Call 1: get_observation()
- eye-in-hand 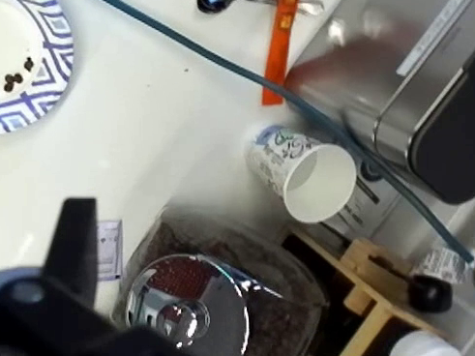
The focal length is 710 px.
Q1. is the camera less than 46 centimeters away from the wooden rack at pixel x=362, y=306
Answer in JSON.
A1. {"value": false}

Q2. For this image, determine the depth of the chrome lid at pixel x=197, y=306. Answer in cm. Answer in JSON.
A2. {"value_cm": 69.5}

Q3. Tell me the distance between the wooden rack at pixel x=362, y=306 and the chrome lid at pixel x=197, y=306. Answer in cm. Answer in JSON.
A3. {"value_cm": 18.8}

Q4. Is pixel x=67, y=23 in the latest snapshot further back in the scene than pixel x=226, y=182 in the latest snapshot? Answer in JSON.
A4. {"value": false}

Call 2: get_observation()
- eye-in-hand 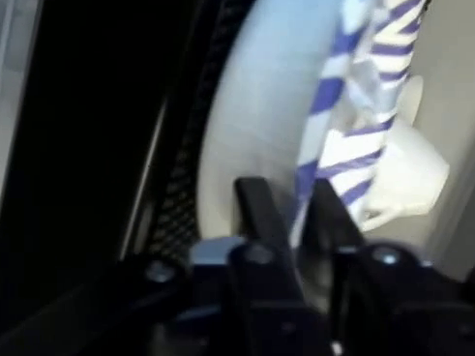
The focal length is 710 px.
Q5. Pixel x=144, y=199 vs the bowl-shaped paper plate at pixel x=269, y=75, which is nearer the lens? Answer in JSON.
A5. {"value": "bowl-shaped paper plate at pixel x=269, y=75"}

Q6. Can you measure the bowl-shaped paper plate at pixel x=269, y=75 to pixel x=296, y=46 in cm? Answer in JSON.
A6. {"value_cm": 0.9}

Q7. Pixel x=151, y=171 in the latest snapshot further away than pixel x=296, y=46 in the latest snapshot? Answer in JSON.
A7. {"value": true}

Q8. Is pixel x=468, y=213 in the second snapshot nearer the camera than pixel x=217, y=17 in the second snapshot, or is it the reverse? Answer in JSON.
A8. {"value": "pixel x=217, y=17 in the second snapshot"}

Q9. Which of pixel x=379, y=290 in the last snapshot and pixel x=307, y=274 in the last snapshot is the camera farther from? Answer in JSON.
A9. {"value": "pixel x=307, y=274 in the last snapshot"}

